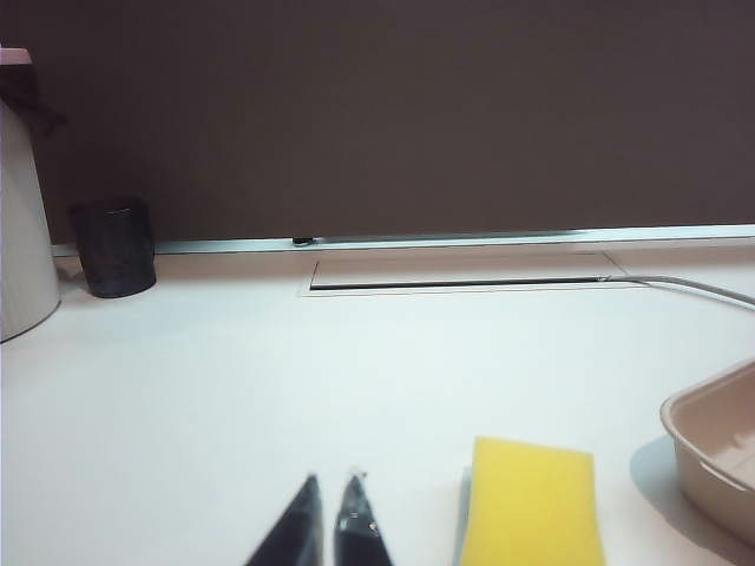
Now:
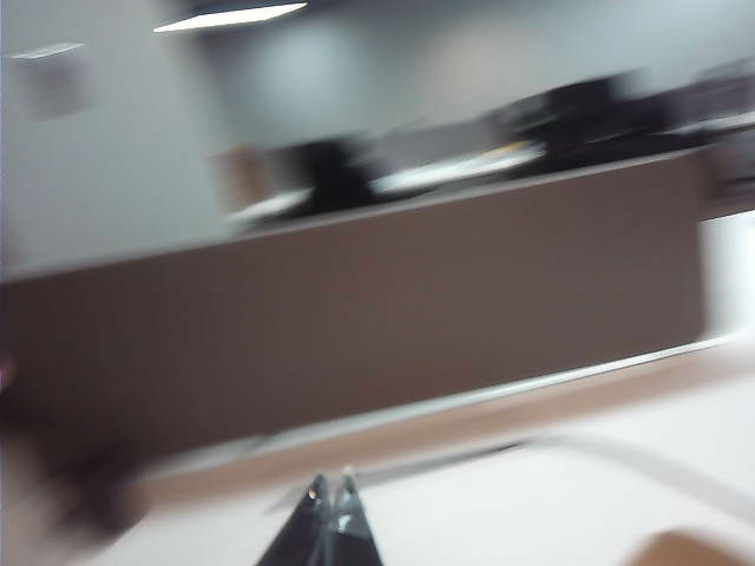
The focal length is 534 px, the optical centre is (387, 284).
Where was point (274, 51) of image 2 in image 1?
out of view
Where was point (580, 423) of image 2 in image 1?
[700, 273]
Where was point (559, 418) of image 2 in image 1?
[673, 265]
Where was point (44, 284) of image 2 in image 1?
out of view
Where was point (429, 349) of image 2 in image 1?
[530, 160]
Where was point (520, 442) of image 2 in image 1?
[621, 278]
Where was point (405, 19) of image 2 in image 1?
out of view
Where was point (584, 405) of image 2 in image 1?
[706, 259]
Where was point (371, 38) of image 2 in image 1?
out of view
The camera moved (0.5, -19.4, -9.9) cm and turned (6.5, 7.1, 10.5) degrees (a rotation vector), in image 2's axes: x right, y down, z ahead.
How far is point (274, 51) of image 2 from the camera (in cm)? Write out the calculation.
Match in image 1: out of view, so can't triangulate
Depth by eye: about 284.8 cm
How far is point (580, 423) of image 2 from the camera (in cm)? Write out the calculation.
Match in image 1: (700, 273)
Lens distortion: small
With the camera's turn undone = (700, 273) rotated by (-6.5, -7.1, -10.5) degrees = (615, 285)
Parallax in y = 285 - 423 = -138 px
Pixels from centre = 285 - 284 = 1 px
Depth = (focal length * move down - pixels from centre * move ahead) / parallax = (534 * (-19.4) - 1 * (-9.9)) / (-138) = (-10359.6 - (-9.9)) / (-138) = -10349.7 / (-138) = 75.0 cm
